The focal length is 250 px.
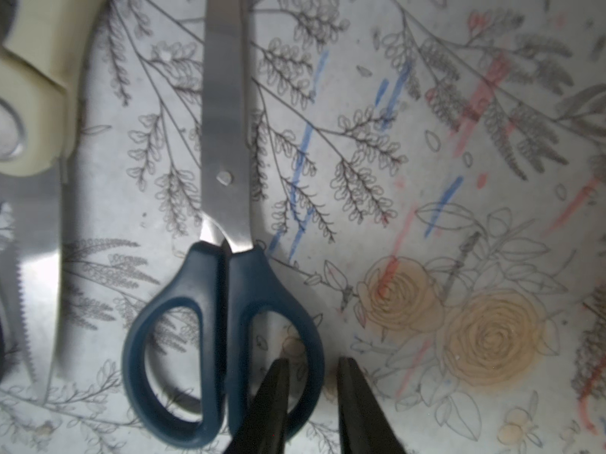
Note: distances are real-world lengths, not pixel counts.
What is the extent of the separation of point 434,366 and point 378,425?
4.6 centimetres

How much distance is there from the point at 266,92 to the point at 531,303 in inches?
4.51

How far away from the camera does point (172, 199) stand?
85 mm

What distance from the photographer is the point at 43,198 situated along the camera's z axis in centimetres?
7.9

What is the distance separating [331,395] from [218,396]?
0.042 metres

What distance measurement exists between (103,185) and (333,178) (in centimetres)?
7.4

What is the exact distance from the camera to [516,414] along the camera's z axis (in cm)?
9.9

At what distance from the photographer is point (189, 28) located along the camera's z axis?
7.5 centimetres

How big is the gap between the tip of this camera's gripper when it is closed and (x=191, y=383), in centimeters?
4.7

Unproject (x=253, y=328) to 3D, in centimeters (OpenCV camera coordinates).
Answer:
(-1.8, 3.5, 9.4)

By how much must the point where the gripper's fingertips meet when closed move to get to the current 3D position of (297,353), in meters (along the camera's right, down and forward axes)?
(-0.006, -0.006, 0.000)

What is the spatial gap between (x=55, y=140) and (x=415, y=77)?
10.5 centimetres

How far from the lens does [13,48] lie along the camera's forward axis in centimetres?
6.9

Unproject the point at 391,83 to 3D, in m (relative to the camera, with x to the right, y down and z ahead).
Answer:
(0.027, -0.040, 0.076)

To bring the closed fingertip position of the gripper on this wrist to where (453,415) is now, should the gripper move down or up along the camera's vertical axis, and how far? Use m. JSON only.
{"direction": "down", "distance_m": 0.020}

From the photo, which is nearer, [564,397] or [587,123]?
[587,123]

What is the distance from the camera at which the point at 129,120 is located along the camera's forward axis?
8.0 cm

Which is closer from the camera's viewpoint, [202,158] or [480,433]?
[202,158]

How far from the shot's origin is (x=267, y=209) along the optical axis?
0.085 meters

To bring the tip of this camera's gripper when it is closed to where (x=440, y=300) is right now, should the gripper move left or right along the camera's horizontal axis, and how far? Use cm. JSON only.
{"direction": "right", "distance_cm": 4.5}

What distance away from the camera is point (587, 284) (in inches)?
3.44

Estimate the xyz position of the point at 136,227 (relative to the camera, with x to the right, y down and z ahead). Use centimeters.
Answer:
(-5.5, 0.0, 8.7)

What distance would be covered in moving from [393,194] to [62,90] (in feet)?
0.327

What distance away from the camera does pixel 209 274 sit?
80 mm
